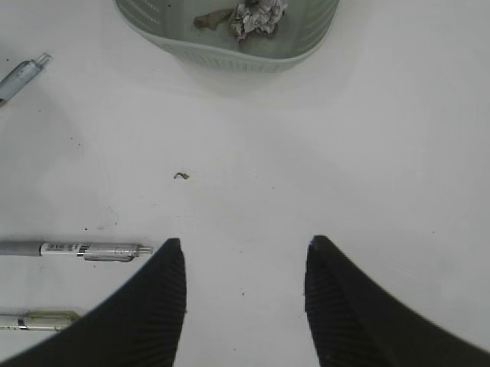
**Side of the silver pen at column 123, row 252 with respect to the end effector: left or right?**
Left for the silver pen at column 123, row 252.

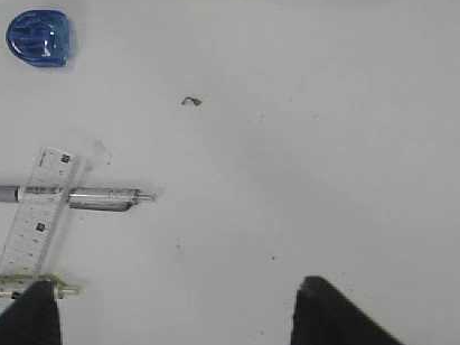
**Side of the ruler at column 39, row 211 with respect to the end effector: left or right?**
Left for the ruler at column 39, row 211.

